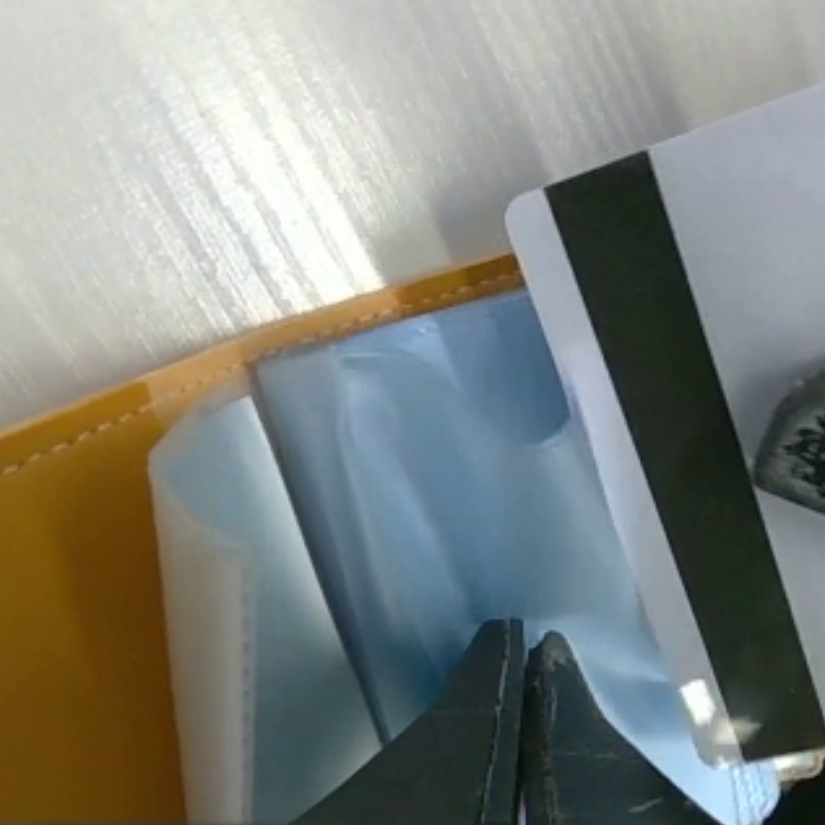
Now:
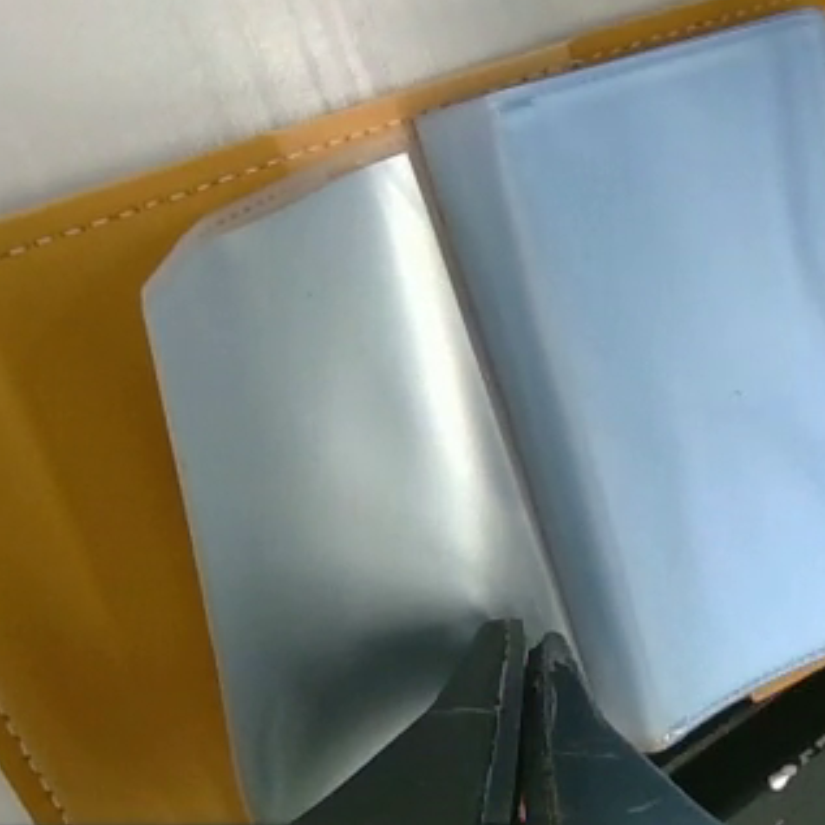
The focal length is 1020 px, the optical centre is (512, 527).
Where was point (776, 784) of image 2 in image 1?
out of view
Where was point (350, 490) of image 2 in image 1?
out of view
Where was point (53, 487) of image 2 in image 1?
out of view
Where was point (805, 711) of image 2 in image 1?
out of view
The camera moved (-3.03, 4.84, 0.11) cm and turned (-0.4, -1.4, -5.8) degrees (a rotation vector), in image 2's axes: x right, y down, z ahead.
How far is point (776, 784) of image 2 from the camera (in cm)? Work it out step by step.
Same point in image 1: out of view, so can't triangulate
Depth ~ 18.4 cm
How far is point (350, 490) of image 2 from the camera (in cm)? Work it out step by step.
Same point in image 1: out of view, so can't triangulate
Depth ~ 12.3 cm
